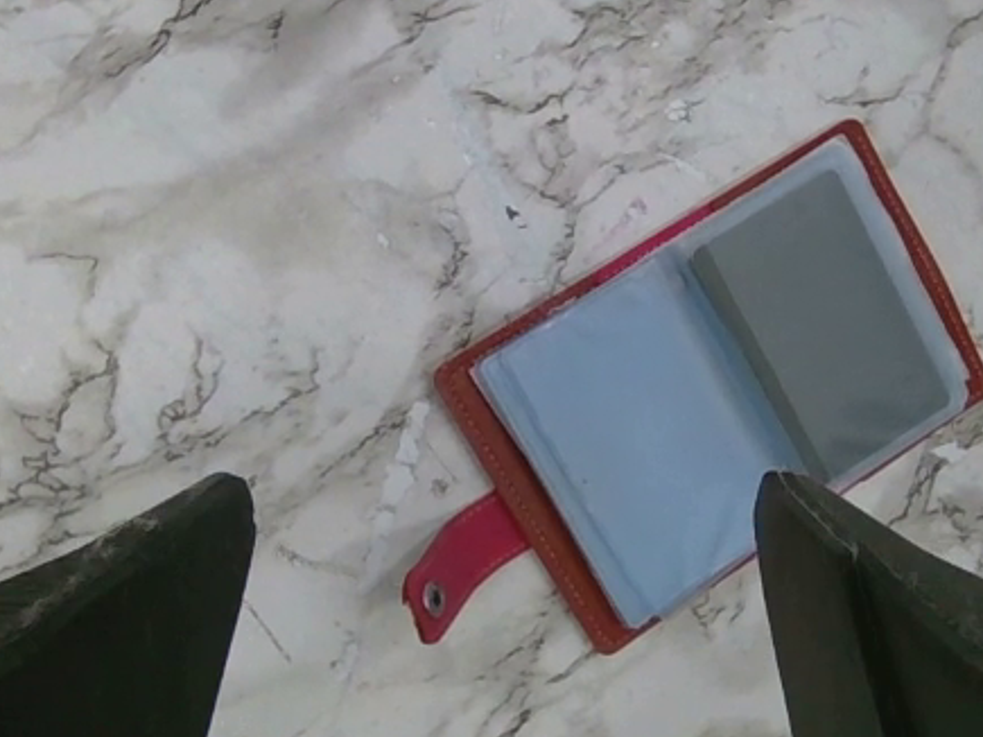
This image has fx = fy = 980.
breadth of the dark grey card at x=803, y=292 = 5 cm.
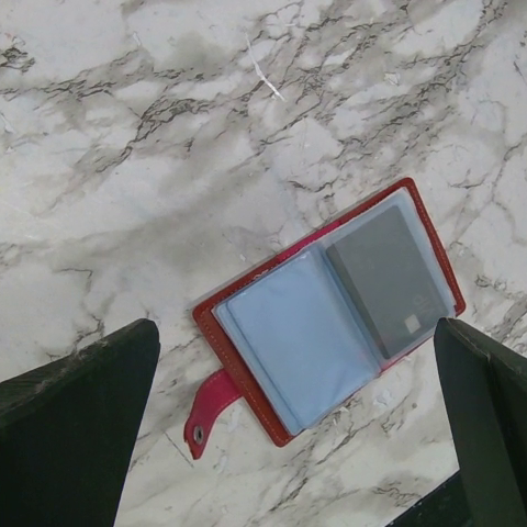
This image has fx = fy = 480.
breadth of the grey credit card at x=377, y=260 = 5 cm.
